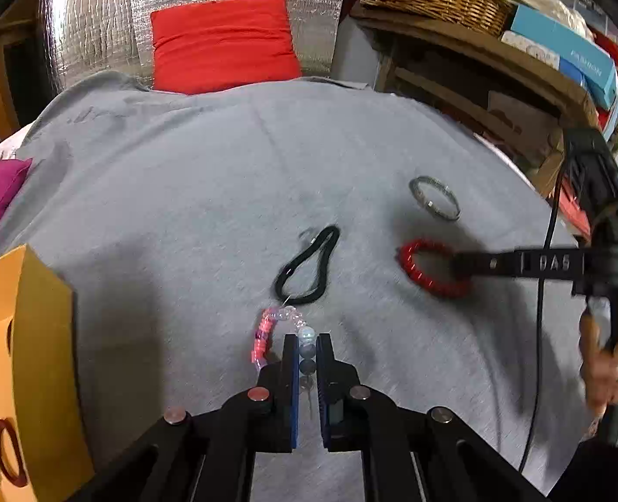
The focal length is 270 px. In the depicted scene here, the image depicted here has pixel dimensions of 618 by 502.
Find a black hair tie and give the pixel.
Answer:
(308,264)

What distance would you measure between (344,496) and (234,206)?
0.741 ft

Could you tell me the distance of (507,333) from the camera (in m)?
0.17

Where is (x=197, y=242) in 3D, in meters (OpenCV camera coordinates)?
(-0.086, -0.007, 0.194)

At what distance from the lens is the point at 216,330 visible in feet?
0.51

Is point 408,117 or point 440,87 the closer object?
point 408,117

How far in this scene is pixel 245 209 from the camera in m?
0.22

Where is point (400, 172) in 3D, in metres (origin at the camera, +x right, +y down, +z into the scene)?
(0.105, -0.092, 0.286)

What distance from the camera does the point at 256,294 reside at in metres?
0.17

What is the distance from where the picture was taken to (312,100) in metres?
0.43

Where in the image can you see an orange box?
[38,366]

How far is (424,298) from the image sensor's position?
0.587ft

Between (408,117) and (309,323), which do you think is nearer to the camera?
(309,323)

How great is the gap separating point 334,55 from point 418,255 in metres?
0.97

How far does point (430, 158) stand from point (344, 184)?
167mm

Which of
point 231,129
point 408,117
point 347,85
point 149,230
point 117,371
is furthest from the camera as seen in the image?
point 347,85

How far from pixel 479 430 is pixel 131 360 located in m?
0.23

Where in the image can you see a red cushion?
(221, 40)

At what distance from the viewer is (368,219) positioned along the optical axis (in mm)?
224

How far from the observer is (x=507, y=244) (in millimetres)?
240
